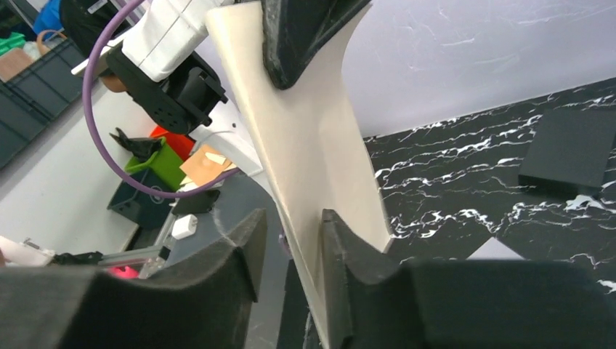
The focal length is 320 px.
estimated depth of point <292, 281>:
59.4 cm
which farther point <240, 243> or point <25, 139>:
point <25, 139>
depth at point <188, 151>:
242.4 cm
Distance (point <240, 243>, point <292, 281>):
52.8 cm
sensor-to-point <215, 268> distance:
7.7 cm
